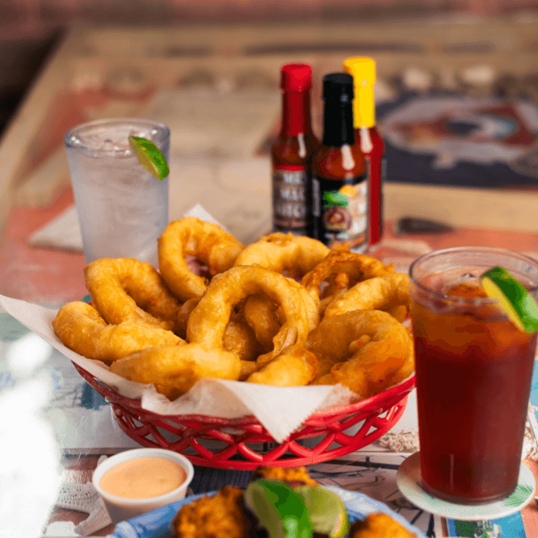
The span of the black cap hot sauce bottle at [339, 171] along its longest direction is 15.7 centimetres.
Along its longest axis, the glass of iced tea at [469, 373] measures 16.7 centimetres.
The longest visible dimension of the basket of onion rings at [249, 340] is 26.6 centimetres.
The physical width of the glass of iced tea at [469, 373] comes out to 7.5 centimetres.
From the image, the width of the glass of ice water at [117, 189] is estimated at 8.9 centimetres.
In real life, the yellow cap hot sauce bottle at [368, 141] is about 18.6 centimetres long.
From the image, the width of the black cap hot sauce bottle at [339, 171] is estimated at 4.8 centimetres.
